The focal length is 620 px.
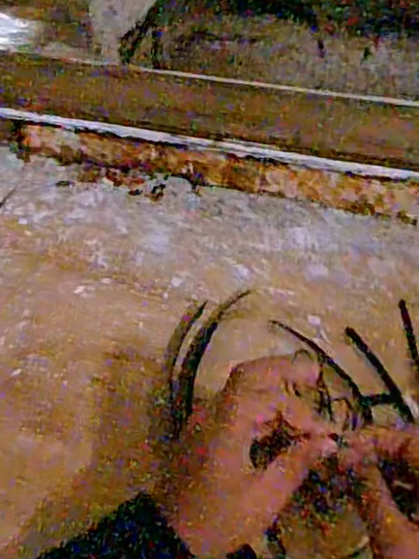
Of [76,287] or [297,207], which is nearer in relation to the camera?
[76,287]

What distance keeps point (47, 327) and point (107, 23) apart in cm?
127.3

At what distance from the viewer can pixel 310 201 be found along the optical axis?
0.630 meters

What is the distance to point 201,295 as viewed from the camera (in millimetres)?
551

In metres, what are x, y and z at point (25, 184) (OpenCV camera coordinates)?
(-0.194, -0.100, 0.634)

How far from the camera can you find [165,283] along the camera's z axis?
1.833 feet

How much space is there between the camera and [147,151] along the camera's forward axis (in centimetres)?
63.0

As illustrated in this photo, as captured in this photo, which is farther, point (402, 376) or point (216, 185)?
point (216, 185)

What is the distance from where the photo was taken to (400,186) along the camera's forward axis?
0.603m

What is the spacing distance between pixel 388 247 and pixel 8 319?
0.351 m

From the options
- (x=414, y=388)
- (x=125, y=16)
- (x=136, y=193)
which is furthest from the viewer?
(x=125, y=16)

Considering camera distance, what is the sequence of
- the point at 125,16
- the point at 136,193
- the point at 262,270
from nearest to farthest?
the point at 262,270
the point at 136,193
the point at 125,16

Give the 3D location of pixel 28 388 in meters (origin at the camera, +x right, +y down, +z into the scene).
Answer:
(-0.138, 0.083, 0.471)

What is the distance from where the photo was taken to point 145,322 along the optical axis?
0.530 meters

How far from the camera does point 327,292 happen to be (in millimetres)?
565

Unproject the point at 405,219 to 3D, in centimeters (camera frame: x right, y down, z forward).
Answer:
(18.3, -5.9, 62.0)

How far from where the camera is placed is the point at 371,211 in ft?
2.033

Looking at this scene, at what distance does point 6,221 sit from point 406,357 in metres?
0.377

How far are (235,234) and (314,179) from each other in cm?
9.4

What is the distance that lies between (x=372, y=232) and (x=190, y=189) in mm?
179

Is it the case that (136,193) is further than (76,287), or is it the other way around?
(136,193)

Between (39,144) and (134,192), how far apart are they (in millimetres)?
117

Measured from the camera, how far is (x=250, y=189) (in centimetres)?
62.8
